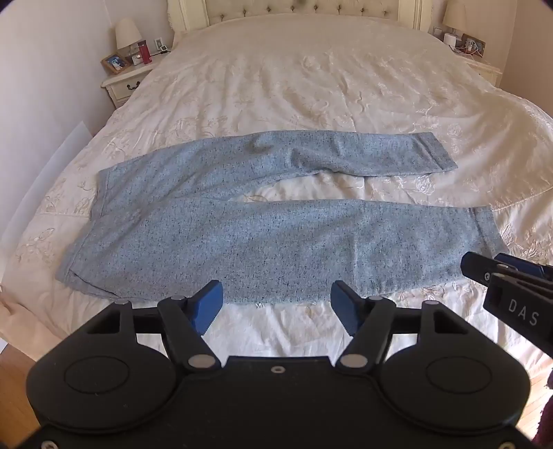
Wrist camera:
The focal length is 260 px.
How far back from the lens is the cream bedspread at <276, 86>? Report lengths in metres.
0.778 m

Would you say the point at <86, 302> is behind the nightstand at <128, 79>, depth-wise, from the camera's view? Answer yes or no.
no

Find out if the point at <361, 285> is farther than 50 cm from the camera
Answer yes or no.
no

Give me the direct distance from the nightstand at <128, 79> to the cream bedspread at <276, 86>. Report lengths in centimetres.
142.3 cm

